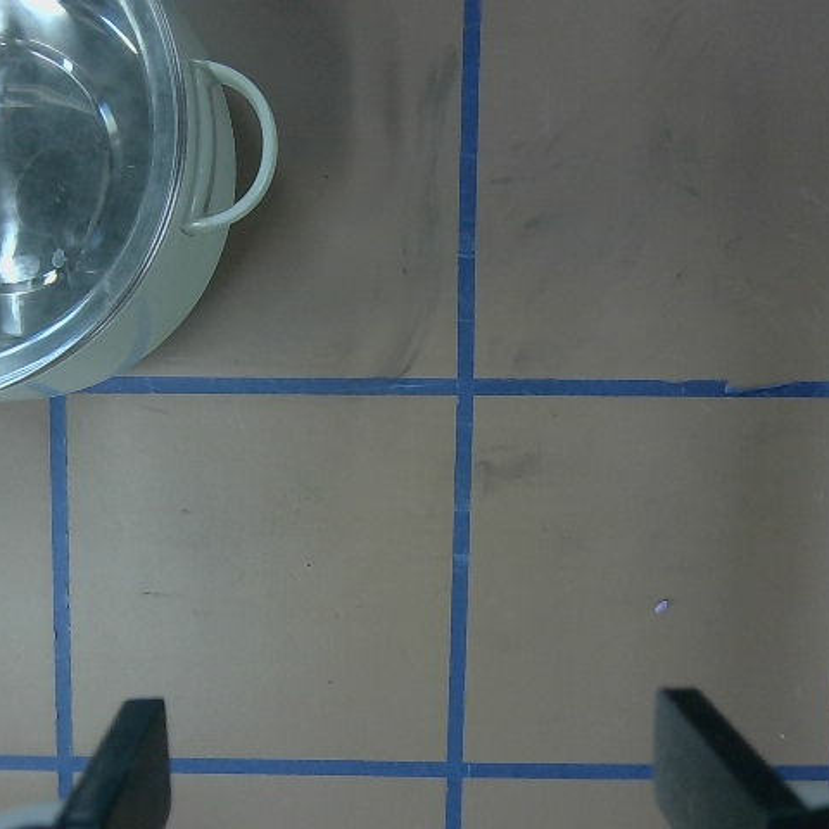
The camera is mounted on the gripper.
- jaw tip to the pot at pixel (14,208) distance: 0.28 m
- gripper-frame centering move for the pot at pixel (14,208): left 0.16 m, up 0.13 m
